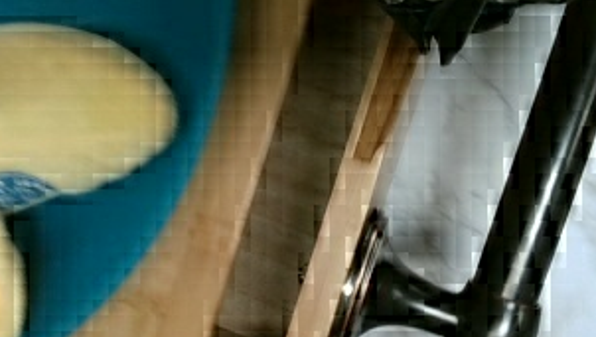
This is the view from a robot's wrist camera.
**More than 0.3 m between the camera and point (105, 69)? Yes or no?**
no

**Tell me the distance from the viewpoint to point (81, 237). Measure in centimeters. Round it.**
Roughly 17 cm from the viewpoint.

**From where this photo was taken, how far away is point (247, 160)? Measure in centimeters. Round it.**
About 17 cm.

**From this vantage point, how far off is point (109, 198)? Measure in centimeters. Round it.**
Roughly 17 cm.

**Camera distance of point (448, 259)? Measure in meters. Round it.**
Roughly 0.26 m from the viewpoint.

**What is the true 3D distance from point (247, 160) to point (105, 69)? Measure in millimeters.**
Roughly 48 mm in a straight line.

